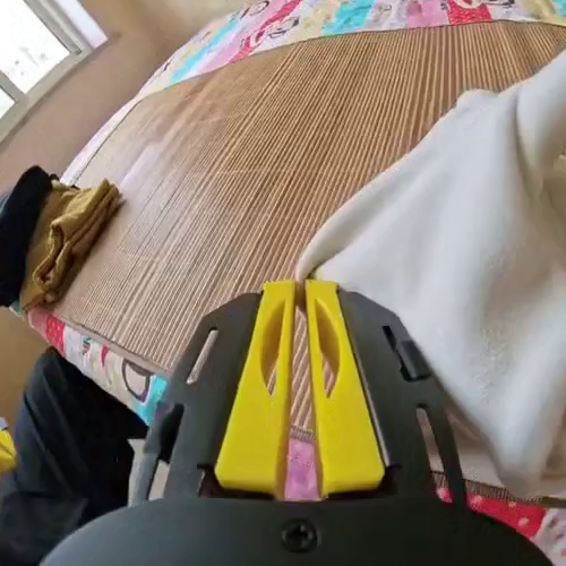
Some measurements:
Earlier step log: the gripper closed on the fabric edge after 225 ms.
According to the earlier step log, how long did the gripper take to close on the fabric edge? The gripper took 225 ms to close on the fabric edge.
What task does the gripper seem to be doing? It seems to be handling a pale piece of cloth on a bed, probably to fold it.
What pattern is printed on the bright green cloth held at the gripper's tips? The cloth at the gripper's tips is not bright green but plain white or cream.
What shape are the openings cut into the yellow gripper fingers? Pointed teardrop or leaf shape
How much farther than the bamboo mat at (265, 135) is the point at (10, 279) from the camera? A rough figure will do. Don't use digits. Eleven centimetres.
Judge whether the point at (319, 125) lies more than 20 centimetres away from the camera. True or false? True.
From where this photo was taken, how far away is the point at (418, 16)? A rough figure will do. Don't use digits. Fifty-six centimetres.
